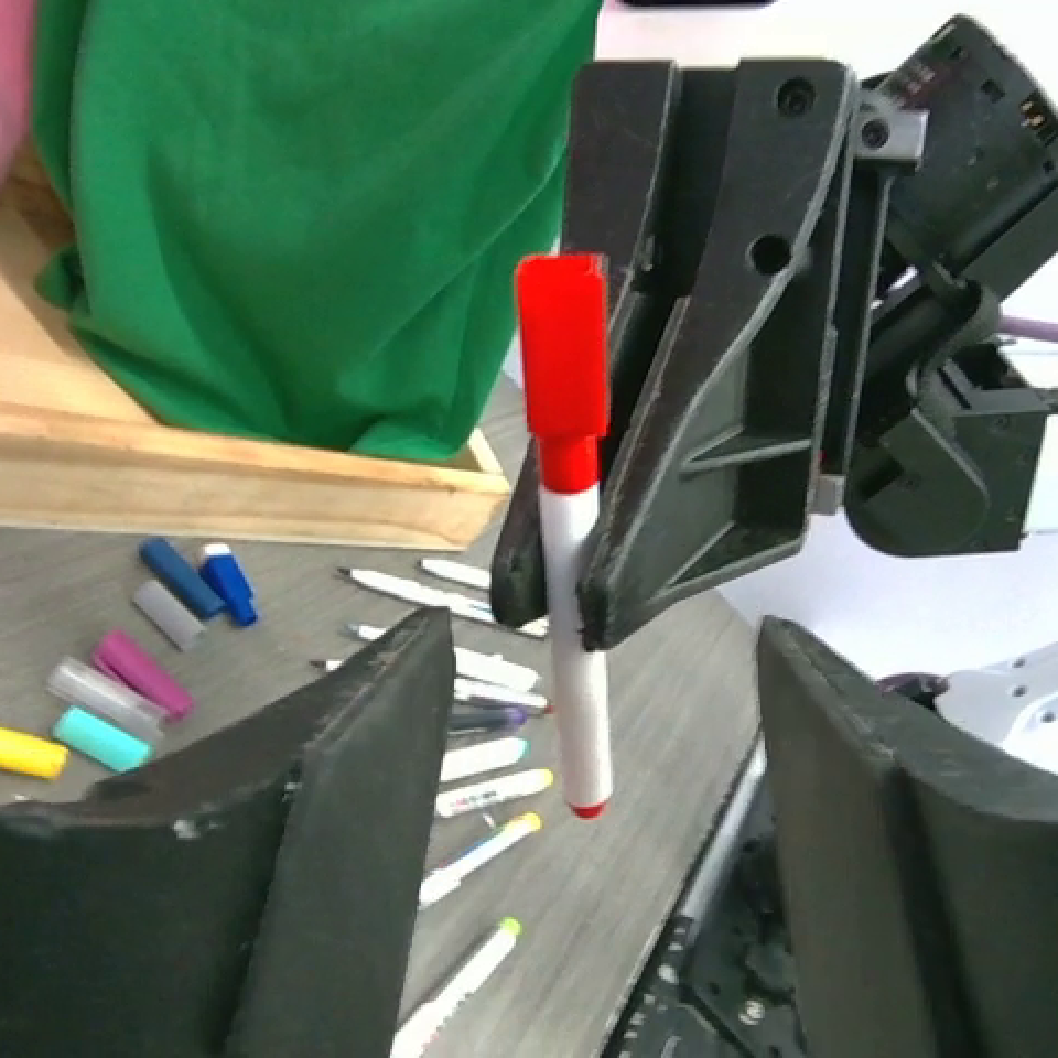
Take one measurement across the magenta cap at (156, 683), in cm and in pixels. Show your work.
Real size ~ 4.1 cm
Edge pixels: (100, 642), (190, 709)
Size in pixels = sqrt((190 - 100)**2 + (709 - 642)**2) = 112 px
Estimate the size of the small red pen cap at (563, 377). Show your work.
Real size ~ 3.4 cm
Edge pixels: (559, 257), (568, 492)
Size in pixels = sqrt((568 - 559)**2 + (492 - 257)**2) = 235 px
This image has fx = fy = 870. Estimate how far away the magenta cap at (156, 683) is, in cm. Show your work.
Depth = focal length * real size / size in pixels = 870 * 4.1 / 112 = 31.8 cm
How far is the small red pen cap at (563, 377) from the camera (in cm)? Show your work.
Depth = focal length * real size / size in pixels = 870 * 3.4 / 235 = 12.6 cm
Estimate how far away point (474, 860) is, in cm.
36.7
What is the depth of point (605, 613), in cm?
13.3
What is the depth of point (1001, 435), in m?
0.275
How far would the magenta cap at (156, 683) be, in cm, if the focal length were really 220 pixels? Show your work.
Depth = focal length * real size / size in pixels = 220 * 4.1 / 112 = 8.1 cm
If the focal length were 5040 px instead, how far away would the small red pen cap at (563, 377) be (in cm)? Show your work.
Depth = focal length * real size / size in pixels = 5040 * 3.4 / 235 = 72.9 cm
